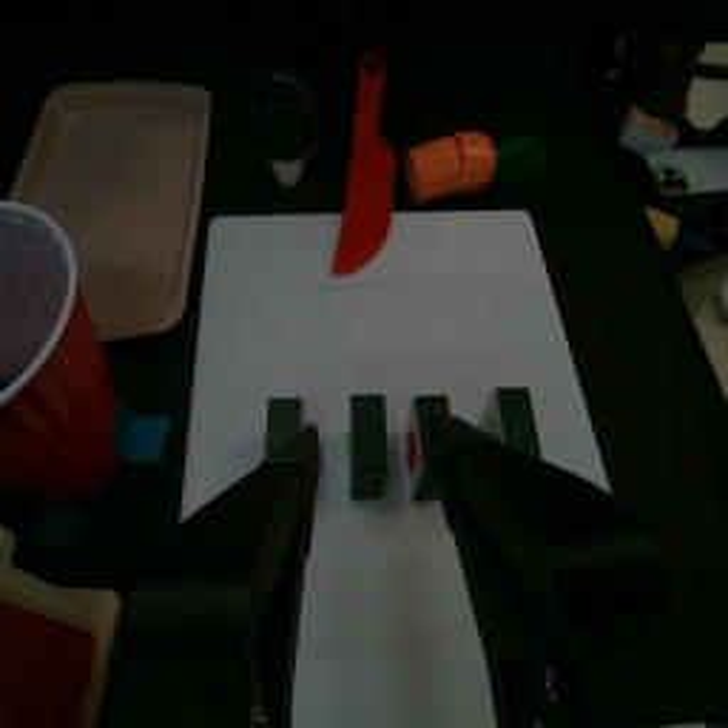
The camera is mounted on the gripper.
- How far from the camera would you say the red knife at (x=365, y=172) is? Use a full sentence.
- The depth at the red knife at (x=365, y=172) is 352 millimeters.
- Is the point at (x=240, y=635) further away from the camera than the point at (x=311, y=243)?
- No.
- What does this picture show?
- It shows a dimly lit tabletop seen from above a black gripper, with green blocks on a white board and toy kitchen items around it.
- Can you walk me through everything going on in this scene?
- Two black gripper fingers reach over a white board on a dark table, where four dark green blocks stand in a row. A red knife rests partly on the far edge of the board, with an orange toy carrot beside it. A beige tray and a red cup sit to the left, and a phone and other items are off to the right.
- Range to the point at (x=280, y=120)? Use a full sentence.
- The camera is separated from the point at (x=280, y=120) by 376 millimeters.
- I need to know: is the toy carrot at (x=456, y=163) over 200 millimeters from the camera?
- Yes.
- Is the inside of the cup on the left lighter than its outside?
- Yes, the cup is red outside and pale inside.
